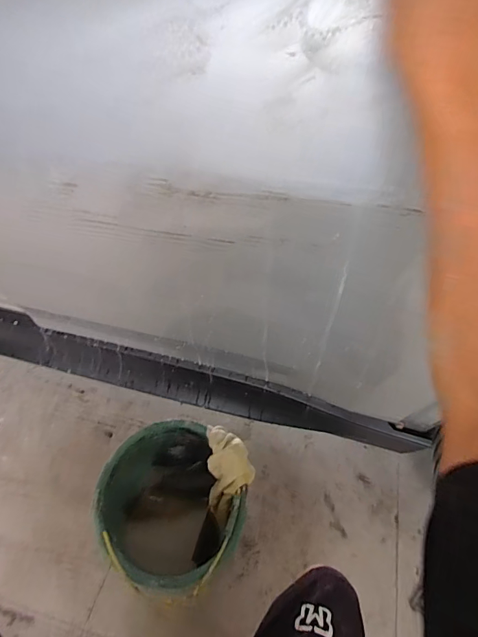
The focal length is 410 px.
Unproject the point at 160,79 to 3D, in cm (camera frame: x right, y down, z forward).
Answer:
(-7.1, -21.6, 37.1)

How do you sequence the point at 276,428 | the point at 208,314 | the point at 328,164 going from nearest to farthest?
1. the point at 328,164
2. the point at 208,314
3. the point at 276,428

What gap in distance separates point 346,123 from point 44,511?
1000 mm

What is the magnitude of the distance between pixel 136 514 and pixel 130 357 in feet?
1.12

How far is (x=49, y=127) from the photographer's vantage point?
432 mm

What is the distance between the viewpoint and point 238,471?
81.1cm

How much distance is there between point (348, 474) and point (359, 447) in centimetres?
8.3

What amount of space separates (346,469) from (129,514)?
0.52m

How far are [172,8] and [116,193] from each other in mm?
186

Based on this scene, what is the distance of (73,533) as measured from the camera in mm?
905

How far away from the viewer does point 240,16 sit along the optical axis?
325 millimetres

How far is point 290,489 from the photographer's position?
0.99m

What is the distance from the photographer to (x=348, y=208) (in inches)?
15.55

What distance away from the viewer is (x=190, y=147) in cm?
40.2

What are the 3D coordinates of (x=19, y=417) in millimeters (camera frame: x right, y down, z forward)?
(-576, 259, 1074)

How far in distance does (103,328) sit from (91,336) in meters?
0.04

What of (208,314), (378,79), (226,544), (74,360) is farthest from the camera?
(74,360)

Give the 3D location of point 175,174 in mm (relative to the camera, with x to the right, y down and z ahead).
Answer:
(-65, -149, 423)

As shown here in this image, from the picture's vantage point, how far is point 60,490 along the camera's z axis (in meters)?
0.96

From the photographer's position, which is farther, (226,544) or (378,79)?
(226,544)

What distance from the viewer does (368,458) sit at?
3.376 feet

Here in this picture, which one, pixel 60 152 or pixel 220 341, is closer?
pixel 60 152

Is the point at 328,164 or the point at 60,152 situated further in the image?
the point at 60,152
